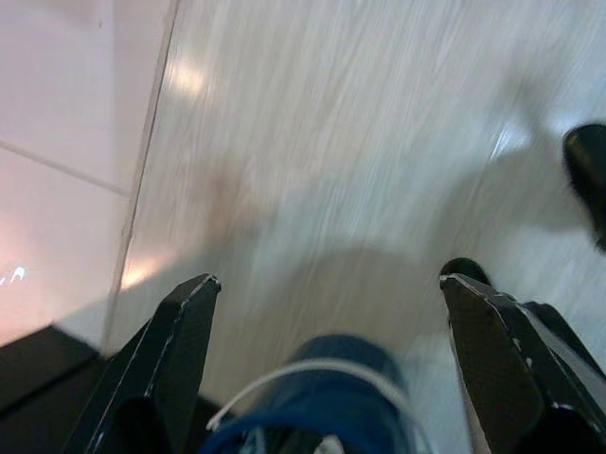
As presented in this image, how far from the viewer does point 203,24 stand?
2.165ft

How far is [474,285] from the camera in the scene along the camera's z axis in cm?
10.0

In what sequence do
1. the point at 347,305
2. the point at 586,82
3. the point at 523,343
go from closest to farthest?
the point at 523,343 < the point at 586,82 < the point at 347,305

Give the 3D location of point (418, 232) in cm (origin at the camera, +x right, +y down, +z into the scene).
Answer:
(17.8, 1.0, 61.5)

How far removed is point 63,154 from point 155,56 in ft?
1.028

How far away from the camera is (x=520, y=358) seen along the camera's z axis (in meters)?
0.072

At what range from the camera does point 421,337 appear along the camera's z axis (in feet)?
2.072

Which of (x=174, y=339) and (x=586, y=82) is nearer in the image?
(x=174, y=339)

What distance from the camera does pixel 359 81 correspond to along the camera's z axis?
0.611m

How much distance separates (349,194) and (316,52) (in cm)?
23.8

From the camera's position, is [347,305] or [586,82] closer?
[586,82]

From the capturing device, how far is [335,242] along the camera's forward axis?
2.158 ft

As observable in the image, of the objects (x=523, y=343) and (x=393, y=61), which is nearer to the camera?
(x=523, y=343)

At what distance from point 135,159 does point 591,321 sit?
2.700 feet

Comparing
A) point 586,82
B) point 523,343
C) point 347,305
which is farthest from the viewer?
point 347,305

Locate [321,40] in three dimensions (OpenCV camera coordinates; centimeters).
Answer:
(2.4, -30.2, 62.3)

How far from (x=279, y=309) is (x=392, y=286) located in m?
0.205

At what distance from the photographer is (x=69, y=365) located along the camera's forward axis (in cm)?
82.8

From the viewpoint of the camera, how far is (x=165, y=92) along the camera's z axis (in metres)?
0.701

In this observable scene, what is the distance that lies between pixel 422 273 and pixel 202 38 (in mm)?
553

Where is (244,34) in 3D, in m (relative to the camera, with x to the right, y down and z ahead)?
(-0.105, -0.327, 0.654)

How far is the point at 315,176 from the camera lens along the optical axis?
0.648m

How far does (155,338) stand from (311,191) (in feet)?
1.916
